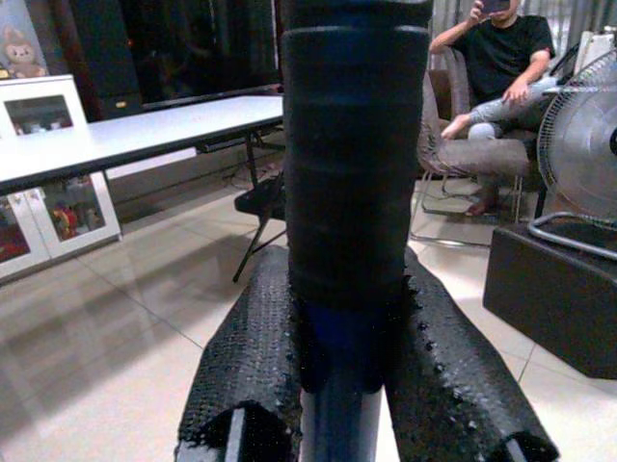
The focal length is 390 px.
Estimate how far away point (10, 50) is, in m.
1.719
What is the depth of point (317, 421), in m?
0.084
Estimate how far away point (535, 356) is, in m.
1.086
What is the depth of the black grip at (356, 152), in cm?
6.4
